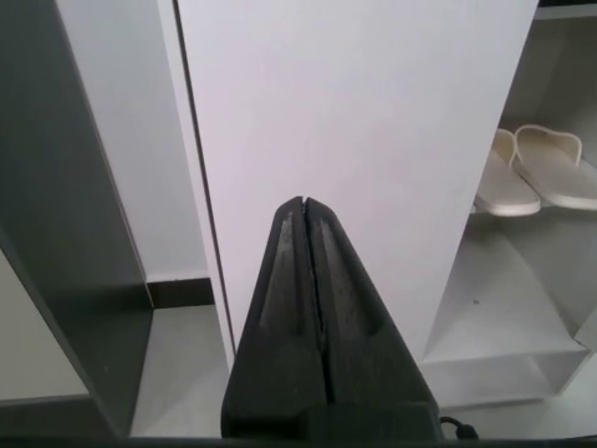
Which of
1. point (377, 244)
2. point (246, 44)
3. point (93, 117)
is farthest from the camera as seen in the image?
point (93, 117)

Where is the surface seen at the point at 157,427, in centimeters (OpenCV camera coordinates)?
(-24.9, 35.7, 70.8)

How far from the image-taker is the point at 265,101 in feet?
1.13

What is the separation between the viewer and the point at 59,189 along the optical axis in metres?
0.51

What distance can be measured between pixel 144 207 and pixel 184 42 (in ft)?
1.65

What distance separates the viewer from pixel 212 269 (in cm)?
45.4

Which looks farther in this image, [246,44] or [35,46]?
[35,46]

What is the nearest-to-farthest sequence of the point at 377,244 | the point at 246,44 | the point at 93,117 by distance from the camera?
1. the point at 246,44
2. the point at 377,244
3. the point at 93,117

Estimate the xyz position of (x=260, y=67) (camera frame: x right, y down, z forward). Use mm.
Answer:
(-31, -123, 328)

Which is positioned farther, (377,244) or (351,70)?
(377,244)

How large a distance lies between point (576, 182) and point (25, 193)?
26.00 inches

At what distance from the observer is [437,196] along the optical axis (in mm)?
430

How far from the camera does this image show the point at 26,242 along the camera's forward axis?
1.422 ft

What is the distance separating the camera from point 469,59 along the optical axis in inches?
13.59

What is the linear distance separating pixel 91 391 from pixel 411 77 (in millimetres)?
581

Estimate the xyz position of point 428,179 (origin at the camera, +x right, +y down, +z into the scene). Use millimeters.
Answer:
(125, -43, 416)

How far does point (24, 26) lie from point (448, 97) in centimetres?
46.5

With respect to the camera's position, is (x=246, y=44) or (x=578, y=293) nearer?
(x=246, y=44)

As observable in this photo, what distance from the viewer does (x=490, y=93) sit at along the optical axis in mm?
367

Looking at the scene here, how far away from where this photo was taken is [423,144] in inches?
15.37

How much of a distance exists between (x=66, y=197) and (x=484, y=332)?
64.7 centimetres

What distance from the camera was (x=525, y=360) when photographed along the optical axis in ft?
2.47

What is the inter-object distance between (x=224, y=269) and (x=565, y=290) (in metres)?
0.54
